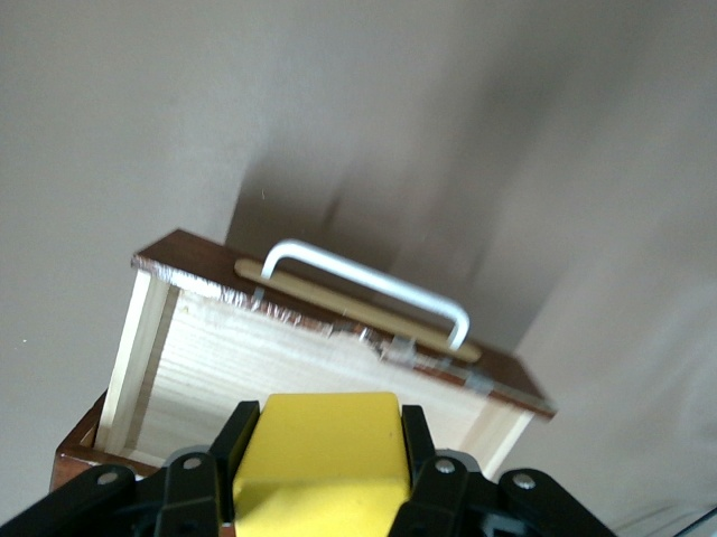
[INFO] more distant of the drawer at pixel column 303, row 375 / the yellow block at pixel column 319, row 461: the drawer
